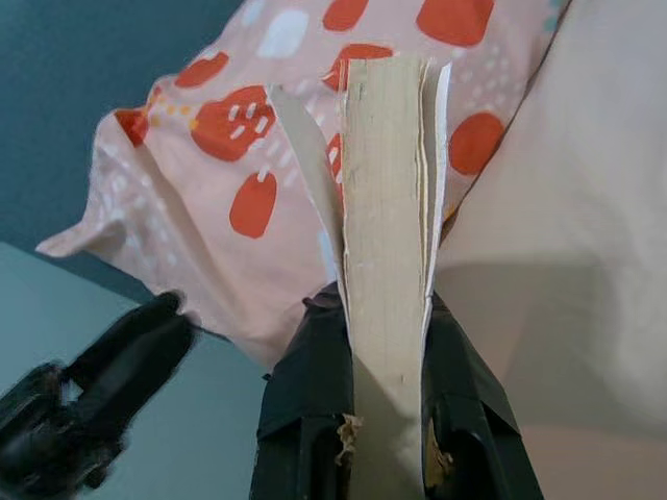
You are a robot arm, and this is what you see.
The pages @ x=388, y=261 is at a depth of 8.2 centimeters.
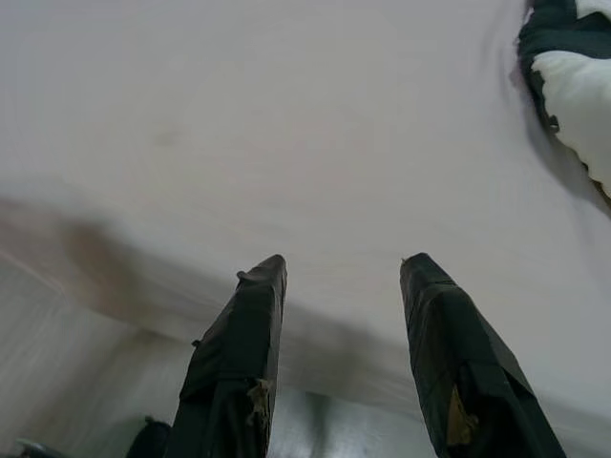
Point x=286, y=152 is at a depth of 35.2 centimeters.
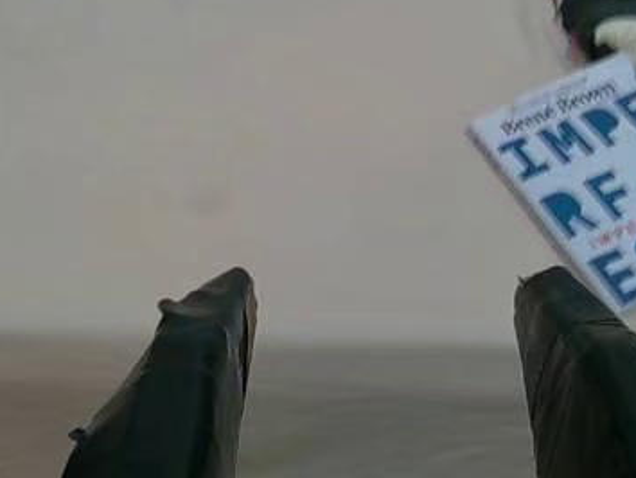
Point x=356, y=354 is at a depth of 46.0 centimeters.
